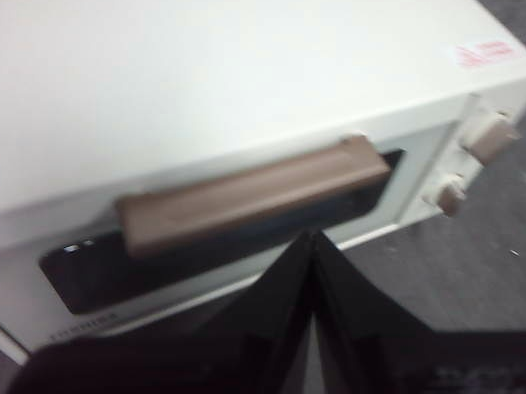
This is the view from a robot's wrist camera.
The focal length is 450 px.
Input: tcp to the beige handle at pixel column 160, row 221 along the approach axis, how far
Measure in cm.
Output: 7.5 cm
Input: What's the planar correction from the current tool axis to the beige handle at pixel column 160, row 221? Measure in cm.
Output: left 6.9 cm; down 2.8 cm
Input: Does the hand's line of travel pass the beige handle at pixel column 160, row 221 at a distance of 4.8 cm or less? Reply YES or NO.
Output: NO
